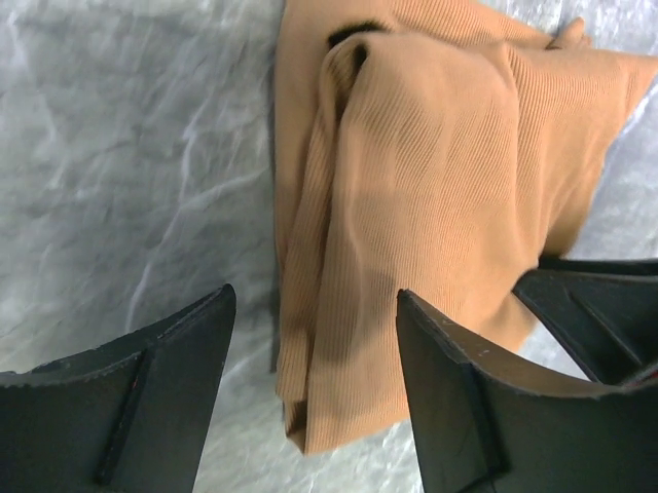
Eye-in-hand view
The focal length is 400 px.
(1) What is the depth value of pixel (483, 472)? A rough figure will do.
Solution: Approximately 7 cm
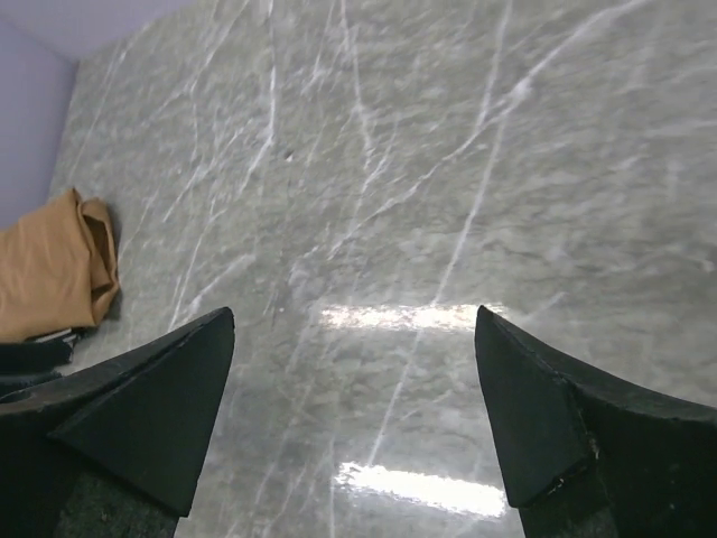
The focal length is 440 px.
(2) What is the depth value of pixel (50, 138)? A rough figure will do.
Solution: Approximately 76 cm
